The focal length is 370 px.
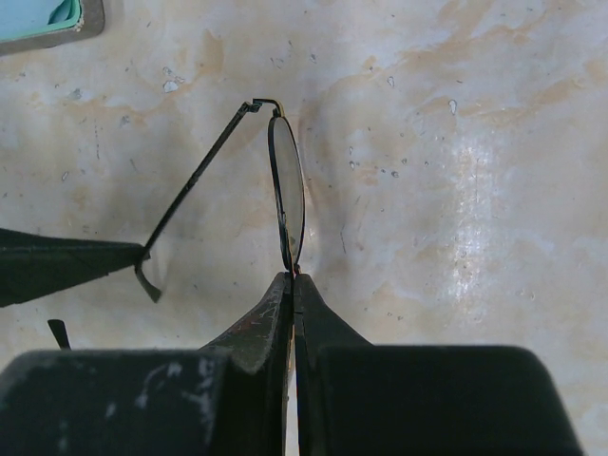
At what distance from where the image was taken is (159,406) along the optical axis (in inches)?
1.22

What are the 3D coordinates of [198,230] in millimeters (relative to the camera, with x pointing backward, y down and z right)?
(-207, 0, -59)

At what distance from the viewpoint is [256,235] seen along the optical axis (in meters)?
0.20

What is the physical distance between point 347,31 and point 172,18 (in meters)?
0.09

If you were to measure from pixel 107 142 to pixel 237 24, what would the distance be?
96 millimetres

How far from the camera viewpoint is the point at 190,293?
8.57 inches

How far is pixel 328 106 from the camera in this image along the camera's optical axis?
7.02 inches

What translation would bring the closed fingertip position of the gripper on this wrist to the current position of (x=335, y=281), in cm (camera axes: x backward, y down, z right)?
(-5.0, 0.7, 2.1)

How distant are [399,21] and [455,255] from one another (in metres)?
0.11

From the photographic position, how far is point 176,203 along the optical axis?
206 millimetres

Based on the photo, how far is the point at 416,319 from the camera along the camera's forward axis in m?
0.20

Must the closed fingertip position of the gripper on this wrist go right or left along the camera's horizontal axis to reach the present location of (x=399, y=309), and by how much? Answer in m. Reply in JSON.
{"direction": "right", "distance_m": 0.054}

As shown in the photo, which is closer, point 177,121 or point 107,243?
point 107,243

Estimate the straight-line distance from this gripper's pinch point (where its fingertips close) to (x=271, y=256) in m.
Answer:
0.06

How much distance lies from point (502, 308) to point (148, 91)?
0.21m

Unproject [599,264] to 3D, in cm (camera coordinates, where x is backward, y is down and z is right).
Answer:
(-17.3, 1.6, 13.9)

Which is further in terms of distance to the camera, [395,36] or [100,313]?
[100,313]

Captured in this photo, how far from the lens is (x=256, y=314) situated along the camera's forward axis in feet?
0.32

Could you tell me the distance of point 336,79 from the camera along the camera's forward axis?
17.5cm

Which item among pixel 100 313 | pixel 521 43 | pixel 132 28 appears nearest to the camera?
pixel 521 43

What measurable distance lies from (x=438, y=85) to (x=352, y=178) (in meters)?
0.06

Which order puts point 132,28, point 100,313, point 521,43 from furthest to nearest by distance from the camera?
point 100,313, point 132,28, point 521,43

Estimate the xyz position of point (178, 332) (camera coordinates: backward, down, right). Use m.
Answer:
(-0.226, 0.062, -0.077)

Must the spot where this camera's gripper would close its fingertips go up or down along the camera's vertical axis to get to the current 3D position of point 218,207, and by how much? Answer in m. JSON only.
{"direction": "up", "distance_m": 0.033}

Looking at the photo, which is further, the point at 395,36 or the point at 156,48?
the point at 156,48

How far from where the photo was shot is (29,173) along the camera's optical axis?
218mm

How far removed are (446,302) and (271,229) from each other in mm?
99
